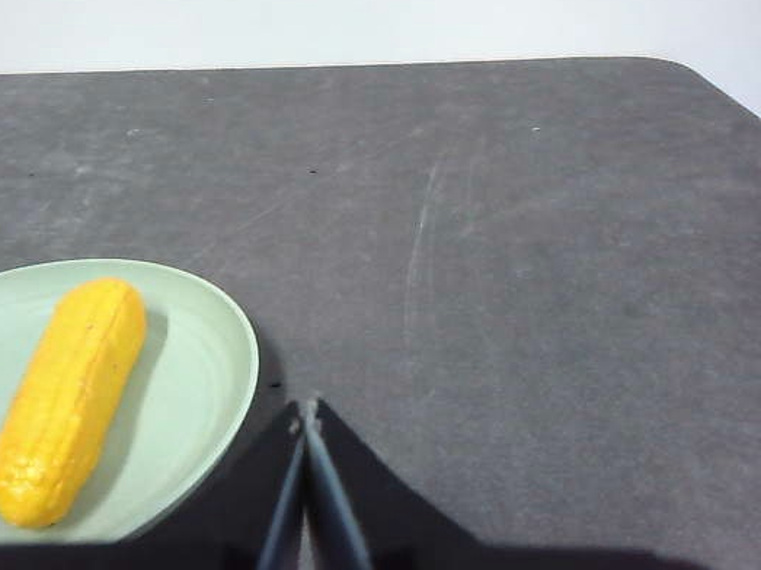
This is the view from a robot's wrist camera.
Right or left: which direction should I push the corn to widen its gap from the photo's centre line? left
Trimming one side off the image so that the corn stays in, which side goes, the left or right? right
